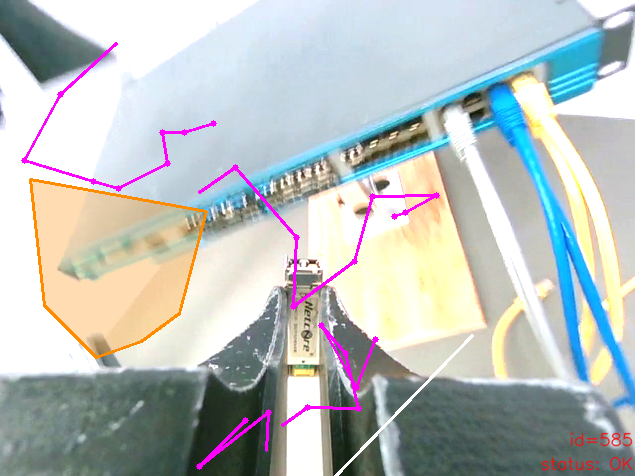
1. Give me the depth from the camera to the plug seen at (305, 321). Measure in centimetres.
around 10.4 cm
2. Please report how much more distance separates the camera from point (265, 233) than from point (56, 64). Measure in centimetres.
around 48.5 cm
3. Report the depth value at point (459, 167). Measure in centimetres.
around 56.9 cm
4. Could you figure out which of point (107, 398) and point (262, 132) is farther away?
point (262, 132)
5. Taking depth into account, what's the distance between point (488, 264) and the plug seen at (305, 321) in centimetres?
around 42.2 cm
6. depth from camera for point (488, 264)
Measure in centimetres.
around 46.9 cm
